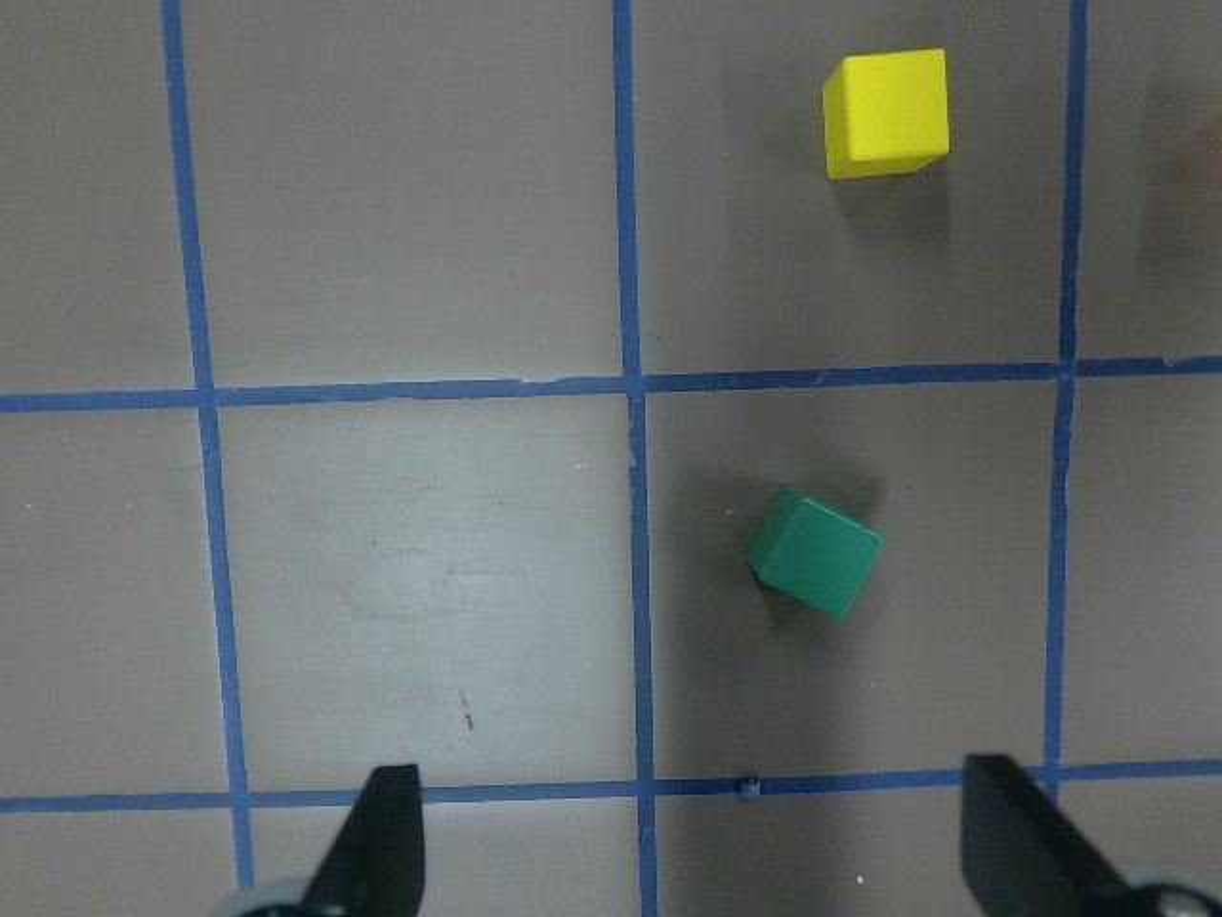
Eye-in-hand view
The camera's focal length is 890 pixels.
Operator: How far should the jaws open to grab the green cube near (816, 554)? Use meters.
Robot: 0.058 meters.
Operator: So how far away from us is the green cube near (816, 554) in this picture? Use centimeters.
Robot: 45.3 centimeters.
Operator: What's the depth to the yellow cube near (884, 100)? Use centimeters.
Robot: 42.9 centimeters.
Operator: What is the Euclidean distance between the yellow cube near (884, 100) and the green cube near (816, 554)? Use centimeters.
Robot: 22.6 centimeters.
